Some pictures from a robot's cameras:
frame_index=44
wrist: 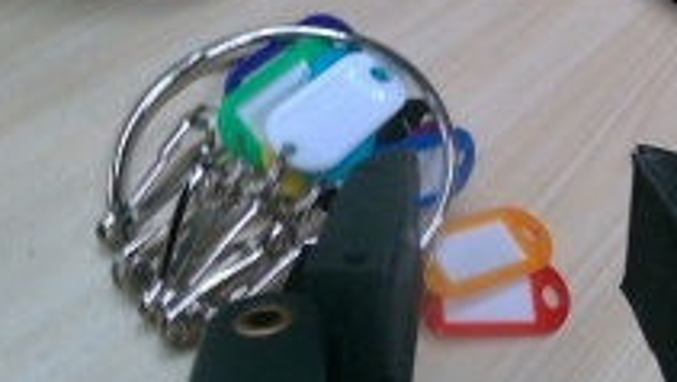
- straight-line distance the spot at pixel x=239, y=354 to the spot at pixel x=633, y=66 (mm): 215
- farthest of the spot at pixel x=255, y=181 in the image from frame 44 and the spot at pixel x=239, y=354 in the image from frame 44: spot at pixel x=255, y=181 in the image from frame 44
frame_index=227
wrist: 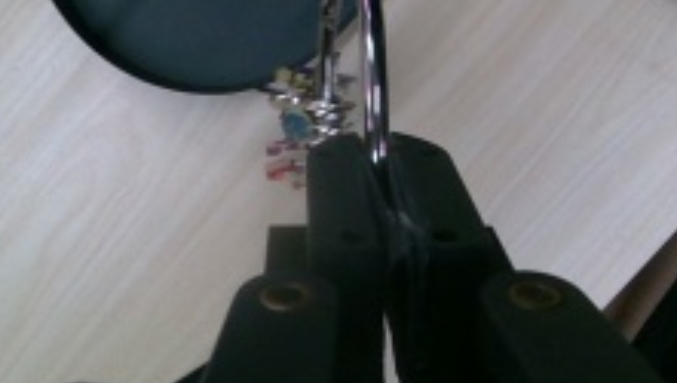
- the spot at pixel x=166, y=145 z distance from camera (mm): 320
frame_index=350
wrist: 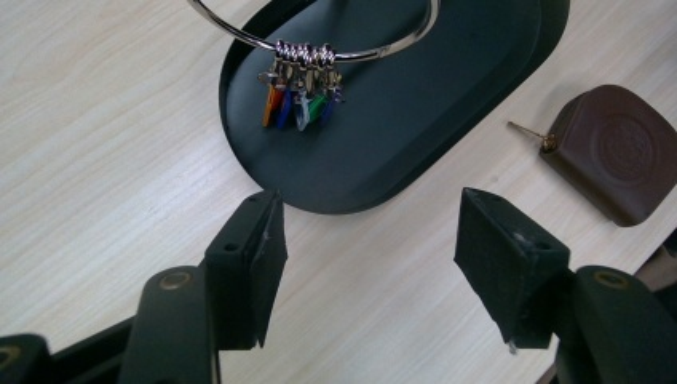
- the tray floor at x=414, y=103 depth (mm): 272
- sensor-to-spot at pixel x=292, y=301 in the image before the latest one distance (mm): 73
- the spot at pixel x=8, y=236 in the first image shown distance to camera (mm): 176
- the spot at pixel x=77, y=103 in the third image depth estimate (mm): 231
